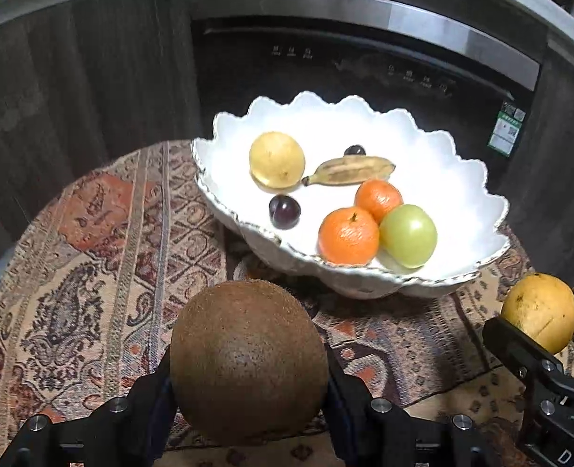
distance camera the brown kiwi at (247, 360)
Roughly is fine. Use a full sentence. From the lens, the brown kiwi at (247, 360) is about 0.08m away.
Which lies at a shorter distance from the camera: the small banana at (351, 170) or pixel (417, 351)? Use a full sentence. In this photo, of the small banana at (351, 170) and pixel (417, 351), the one closer to the camera is pixel (417, 351).
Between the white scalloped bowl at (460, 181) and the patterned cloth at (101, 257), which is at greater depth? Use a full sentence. Measured from the camera, the farther of the white scalloped bowl at (460, 181) and the patterned cloth at (101, 257) is the white scalloped bowl.
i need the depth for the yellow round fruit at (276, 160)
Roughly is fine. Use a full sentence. In this image, the depth of the yellow round fruit at (276, 160) is roughly 0.26m.
